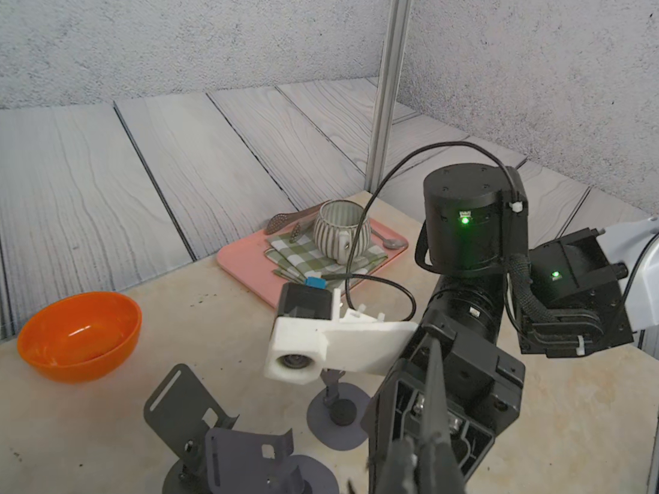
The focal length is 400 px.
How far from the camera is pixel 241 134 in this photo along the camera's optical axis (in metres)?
0.708

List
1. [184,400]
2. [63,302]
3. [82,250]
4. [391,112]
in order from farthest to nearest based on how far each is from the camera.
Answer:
[391,112] → [82,250] → [63,302] → [184,400]

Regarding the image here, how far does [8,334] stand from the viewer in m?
0.573

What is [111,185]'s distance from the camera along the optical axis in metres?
0.609

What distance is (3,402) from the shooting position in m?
0.505

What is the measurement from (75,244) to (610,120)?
801 millimetres

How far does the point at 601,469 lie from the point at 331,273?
0.443m

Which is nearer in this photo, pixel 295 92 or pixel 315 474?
pixel 315 474

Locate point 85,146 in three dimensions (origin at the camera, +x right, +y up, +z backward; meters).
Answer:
(-0.298, 0.121, -0.573)

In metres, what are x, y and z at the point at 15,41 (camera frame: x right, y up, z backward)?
(-0.326, 0.209, -0.496)

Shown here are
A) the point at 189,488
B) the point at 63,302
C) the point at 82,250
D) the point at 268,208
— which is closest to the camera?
the point at 189,488

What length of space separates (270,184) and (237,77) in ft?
0.607

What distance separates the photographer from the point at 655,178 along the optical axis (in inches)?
21.82

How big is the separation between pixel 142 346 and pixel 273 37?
1.542 ft

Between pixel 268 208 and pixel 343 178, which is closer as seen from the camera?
pixel 268 208

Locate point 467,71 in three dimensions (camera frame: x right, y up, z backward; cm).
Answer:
(26.6, 31.5, -72.1)

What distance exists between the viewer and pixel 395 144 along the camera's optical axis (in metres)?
0.887

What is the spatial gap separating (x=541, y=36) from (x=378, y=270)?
1.538 ft

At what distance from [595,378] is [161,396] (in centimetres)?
58.6

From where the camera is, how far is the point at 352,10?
73.8cm

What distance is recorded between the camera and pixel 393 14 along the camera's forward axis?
0.753 metres

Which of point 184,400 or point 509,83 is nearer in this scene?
point 184,400

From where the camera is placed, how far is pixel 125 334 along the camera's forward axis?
1.783ft
